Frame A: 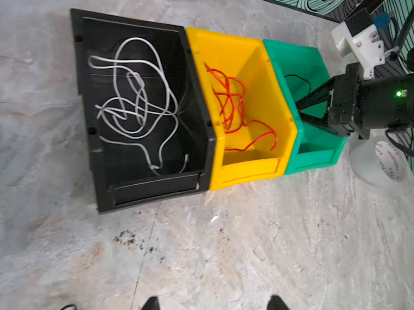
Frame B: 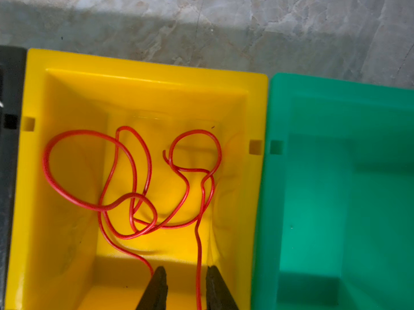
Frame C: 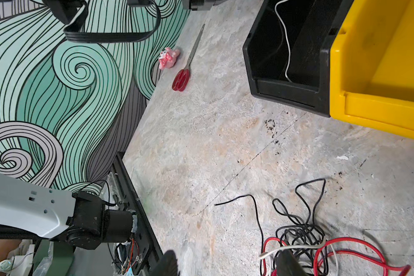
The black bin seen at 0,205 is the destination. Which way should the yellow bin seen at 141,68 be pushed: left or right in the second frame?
left
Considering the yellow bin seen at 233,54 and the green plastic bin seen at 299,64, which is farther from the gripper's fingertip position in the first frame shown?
the green plastic bin
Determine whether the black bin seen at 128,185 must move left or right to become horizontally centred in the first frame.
right
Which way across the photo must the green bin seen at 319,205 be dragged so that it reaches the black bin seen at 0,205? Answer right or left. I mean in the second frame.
left
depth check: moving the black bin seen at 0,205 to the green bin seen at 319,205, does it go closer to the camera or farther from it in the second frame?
farther
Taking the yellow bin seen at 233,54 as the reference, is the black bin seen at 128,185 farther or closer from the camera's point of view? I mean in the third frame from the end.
closer
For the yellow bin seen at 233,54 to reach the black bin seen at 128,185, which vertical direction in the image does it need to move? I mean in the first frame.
down
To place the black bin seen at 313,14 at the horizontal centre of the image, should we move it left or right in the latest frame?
left
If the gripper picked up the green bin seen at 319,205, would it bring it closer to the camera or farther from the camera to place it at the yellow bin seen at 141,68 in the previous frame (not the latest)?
closer
